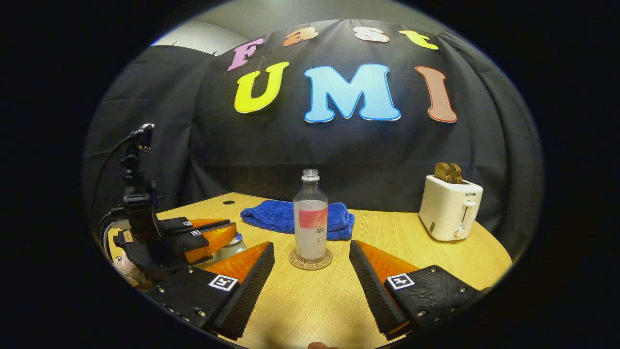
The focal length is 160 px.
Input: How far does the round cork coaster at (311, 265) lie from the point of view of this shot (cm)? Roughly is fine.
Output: 24 cm.
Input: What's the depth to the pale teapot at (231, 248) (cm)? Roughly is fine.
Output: 21 cm.
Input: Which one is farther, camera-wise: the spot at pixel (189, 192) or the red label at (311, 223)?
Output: The spot at pixel (189, 192).
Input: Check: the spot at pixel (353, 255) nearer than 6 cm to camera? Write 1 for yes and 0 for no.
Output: 0
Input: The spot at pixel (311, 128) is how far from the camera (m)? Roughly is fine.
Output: 0.54 m.
